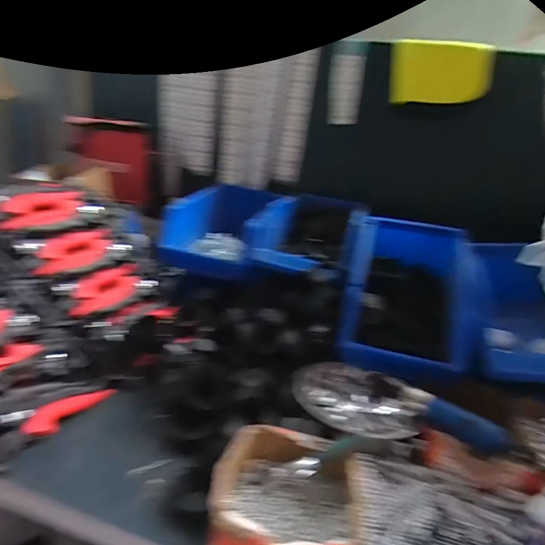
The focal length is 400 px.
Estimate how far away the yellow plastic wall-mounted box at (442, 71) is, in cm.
90.6
